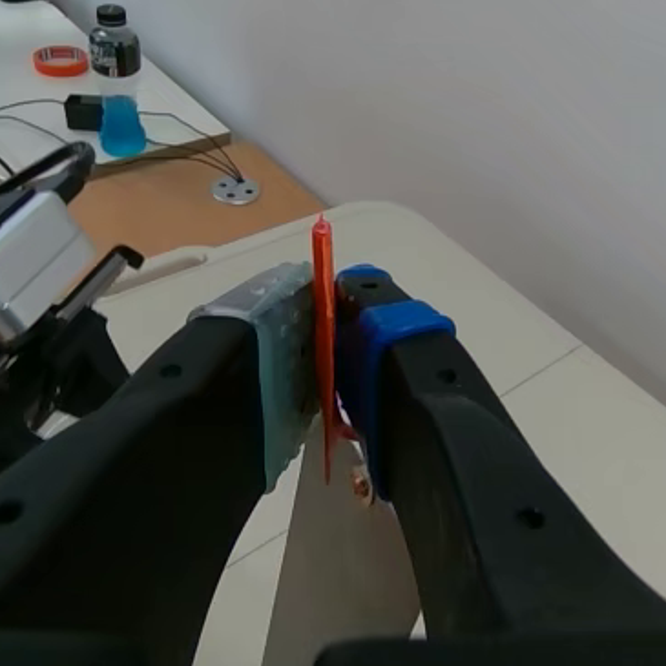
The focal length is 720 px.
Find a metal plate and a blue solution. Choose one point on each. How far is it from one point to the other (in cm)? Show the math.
Metal plate: at (232, 190), depth ≈ 110.1 cm
Blue solution: at (123, 134), depth ≈ 110.0 cm
Gap across the image ≈ 19.2 cm
Depth gap = 110.1 − 110.0 = 0.1 cm
Straight-line distance = √(gap across the image² + depth gap²) = √(19.2² + 0.1²) = 19.2 cm
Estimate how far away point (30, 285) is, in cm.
20.6
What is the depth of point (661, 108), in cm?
65.4
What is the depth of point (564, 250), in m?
0.798
